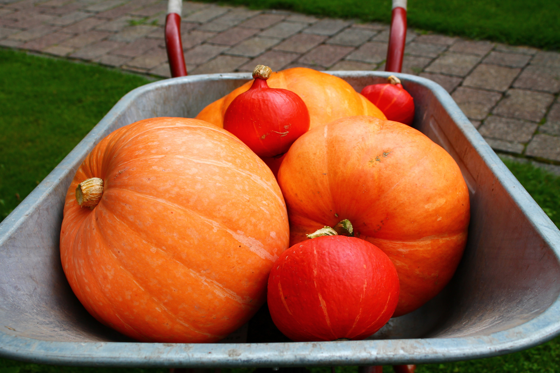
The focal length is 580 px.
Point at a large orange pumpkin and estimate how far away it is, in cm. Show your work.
Position in the image: (173, 231)
Endpoints: (131, 335), (216, 127)
Span in pixels = √((216 - 131)² + (335 - 127)²) = 225 px
Physical span ≈ 30.0 cm
Distance from the camera = focal length × physical span / span in pixels = 580 × 30.0 / 225 = 77.3 cm
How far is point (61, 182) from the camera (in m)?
0.891
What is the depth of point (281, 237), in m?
0.831
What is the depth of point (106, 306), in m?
0.759
